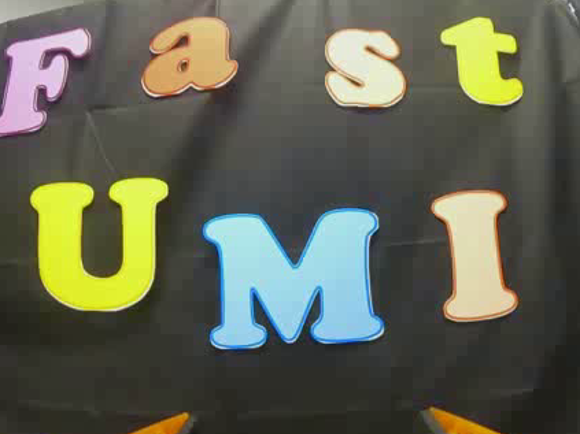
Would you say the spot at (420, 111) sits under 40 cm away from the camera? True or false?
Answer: false
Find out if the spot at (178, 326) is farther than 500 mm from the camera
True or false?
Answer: true
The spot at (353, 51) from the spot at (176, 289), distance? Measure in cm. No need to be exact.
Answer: 73 cm
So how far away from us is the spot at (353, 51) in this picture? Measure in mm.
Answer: 970 mm
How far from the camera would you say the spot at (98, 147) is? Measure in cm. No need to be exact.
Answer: 94 cm
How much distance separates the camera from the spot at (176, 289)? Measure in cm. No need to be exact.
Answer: 86 cm
